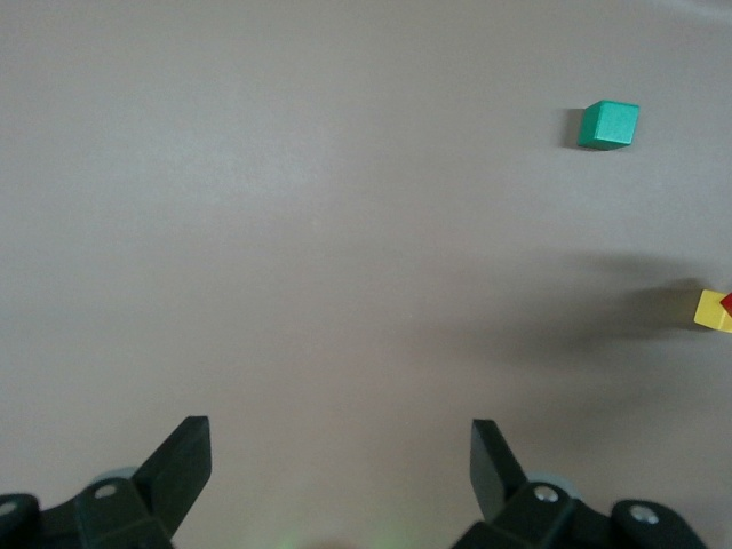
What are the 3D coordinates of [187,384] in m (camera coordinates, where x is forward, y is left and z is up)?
(0.668, 0.276, -0.159)

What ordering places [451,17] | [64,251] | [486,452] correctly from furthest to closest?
[64,251], [451,17], [486,452]

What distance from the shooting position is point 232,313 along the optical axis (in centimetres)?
65.1

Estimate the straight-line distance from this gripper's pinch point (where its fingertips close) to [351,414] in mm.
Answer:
523

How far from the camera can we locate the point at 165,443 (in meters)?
0.136

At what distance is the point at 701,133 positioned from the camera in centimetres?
59.9

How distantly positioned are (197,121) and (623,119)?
0.568 m

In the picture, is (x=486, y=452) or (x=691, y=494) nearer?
(x=486, y=452)

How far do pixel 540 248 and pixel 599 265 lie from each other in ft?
0.292

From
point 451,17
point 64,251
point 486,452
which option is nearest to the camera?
point 486,452

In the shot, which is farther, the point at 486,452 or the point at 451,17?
the point at 451,17

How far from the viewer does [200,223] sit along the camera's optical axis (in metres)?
0.634

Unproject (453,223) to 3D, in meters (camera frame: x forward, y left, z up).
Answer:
(0.625, -0.118, 0.079)

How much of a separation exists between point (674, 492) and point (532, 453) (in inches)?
8.91

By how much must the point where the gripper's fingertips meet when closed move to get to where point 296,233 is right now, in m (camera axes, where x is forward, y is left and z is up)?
(0.468, 0.093, 0.127)

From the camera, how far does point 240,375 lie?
663 millimetres

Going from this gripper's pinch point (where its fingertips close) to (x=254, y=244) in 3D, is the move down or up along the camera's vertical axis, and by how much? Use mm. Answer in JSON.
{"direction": "up", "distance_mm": 113}

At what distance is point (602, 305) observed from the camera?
0.635 metres

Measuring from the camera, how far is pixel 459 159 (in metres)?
0.613

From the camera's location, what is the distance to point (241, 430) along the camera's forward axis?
67.6cm

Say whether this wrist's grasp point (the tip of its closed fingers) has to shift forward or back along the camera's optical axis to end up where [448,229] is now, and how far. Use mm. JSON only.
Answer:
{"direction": "forward", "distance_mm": 462}

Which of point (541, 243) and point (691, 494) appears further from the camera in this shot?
point (691, 494)

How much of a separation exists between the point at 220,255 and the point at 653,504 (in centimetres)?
61.4

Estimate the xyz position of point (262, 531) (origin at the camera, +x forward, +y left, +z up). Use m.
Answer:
(0.699, 0.170, -0.400)

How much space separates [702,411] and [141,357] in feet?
2.764

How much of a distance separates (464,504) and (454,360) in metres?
0.233

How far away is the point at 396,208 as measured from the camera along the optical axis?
624mm
